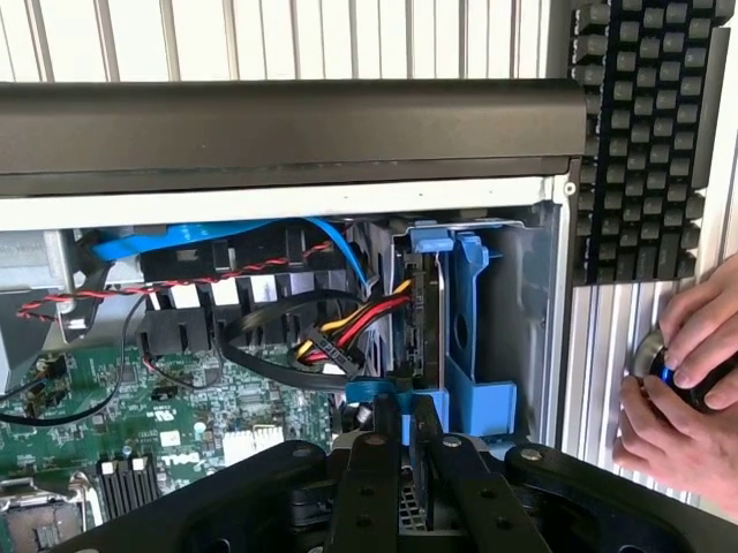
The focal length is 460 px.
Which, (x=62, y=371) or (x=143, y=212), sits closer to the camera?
(x=143, y=212)

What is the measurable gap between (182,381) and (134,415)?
0.050 metres

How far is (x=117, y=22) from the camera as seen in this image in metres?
0.294

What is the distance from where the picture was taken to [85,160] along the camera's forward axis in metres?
0.151

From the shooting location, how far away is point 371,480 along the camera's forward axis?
88 millimetres

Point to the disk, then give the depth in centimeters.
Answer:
(426,328), 20.3 centimeters

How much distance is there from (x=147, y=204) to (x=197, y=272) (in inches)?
3.03

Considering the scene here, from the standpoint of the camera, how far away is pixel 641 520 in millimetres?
80

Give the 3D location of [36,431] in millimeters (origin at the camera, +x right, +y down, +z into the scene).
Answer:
(-238, 108, 321)

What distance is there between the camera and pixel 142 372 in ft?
1.065

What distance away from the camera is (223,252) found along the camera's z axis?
22.4 cm

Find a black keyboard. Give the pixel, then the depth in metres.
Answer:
(646,138), 0.330 metres

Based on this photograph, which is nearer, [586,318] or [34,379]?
[34,379]

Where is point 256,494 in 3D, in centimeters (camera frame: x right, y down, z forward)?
(-2.2, 4.2, 8.9)

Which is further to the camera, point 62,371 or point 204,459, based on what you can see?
point 204,459

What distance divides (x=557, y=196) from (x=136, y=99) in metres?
0.159

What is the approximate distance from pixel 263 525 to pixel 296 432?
27.3 cm

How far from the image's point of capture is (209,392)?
33.6 cm

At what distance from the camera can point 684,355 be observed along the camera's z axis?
1.206 feet
